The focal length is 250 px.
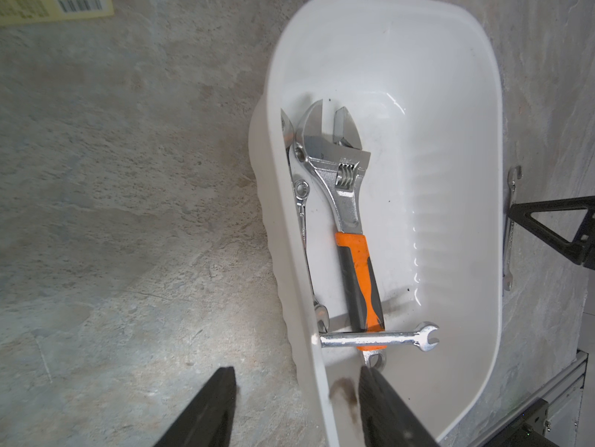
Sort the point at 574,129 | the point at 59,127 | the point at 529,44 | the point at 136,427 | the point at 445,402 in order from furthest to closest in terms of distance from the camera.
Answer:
1. the point at 574,129
2. the point at 529,44
3. the point at 445,402
4. the point at 136,427
5. the point at 59,127

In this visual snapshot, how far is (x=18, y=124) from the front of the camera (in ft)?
0.359

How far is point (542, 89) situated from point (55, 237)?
0.471 m

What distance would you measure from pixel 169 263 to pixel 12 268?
62mm

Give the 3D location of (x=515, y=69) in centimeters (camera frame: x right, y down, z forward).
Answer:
(23.4, -15.4, 26.6)

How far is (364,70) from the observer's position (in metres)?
0.168

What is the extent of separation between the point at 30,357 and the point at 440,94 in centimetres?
26.7

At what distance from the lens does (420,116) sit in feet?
0.610

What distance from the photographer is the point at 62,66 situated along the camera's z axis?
11.3 cm

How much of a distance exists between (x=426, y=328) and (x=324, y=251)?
0.106m

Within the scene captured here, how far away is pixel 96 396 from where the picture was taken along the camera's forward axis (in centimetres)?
13.1

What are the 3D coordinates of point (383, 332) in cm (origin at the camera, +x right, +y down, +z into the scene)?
(6.5, 7.7, 18.5)

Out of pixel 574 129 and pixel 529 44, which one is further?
pixel 574 129

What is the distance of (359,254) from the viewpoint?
18.0cm

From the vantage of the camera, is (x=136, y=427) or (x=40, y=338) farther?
(x=136, y=427)

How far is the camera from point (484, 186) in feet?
0.546

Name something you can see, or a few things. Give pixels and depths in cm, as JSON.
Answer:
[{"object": "white rounded plastic storage box", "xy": [454, 117], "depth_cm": 16.8}]

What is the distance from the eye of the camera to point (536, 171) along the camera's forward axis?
0.312m
